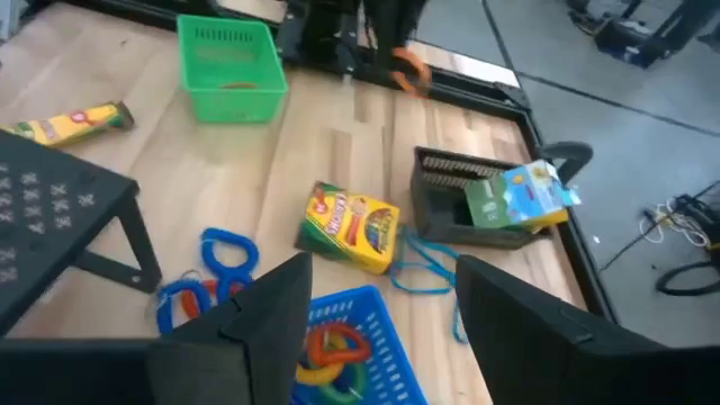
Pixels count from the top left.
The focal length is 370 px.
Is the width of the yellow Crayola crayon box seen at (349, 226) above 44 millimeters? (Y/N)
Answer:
Y.
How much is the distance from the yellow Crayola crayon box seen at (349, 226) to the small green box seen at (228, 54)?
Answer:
328 millimeters.
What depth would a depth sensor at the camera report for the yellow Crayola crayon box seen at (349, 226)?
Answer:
369 millimeters.
